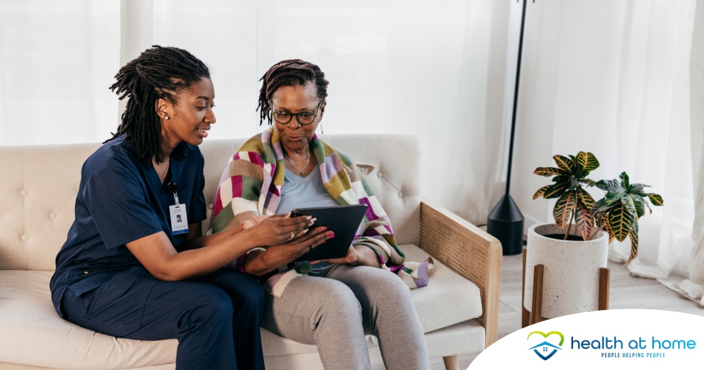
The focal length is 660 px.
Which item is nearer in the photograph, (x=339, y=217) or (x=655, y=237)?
(x=339, y=217)

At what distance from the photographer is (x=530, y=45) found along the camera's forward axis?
144 inches

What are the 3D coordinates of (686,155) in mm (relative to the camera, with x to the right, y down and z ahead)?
(1485, -131, 2939)

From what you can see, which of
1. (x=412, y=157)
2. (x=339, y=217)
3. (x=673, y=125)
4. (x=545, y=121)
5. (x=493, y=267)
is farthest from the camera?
(x=545, y=121)

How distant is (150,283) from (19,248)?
2.16 feet

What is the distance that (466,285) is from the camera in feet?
6.42

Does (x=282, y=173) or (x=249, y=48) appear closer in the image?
(x=282, y=173)

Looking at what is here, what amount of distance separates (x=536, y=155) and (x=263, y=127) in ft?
4.98

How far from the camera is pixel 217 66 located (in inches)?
126

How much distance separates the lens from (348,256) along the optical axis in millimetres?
1858

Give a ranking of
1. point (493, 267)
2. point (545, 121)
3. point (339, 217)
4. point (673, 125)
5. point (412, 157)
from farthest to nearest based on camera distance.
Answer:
1. point (545, 121)
2. point (673, 125)
3. point (412, 157)
4. point (493, 267)
5. point (339, 217)

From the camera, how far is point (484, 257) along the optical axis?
1.94 m

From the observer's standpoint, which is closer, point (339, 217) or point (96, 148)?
point (339, 217)

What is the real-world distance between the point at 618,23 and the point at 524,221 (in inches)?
47.8

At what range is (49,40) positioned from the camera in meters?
2.98

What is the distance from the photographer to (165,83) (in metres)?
1.71

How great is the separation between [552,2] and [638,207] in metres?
1.58

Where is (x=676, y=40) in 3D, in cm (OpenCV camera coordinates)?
(144, -64, 294)

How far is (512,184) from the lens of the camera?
154 inches

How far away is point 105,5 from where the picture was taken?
3029 millimetres

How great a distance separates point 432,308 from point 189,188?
77cm

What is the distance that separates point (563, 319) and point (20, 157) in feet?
5.36

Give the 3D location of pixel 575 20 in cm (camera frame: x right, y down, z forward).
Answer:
(115, -84, 340)
